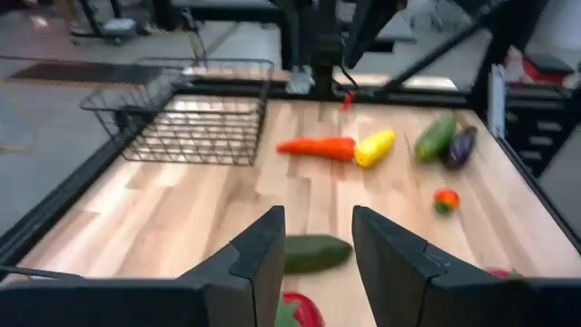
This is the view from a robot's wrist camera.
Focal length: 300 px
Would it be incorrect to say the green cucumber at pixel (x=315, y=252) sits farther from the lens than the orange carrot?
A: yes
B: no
A
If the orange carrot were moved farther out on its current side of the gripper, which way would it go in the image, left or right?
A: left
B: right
B
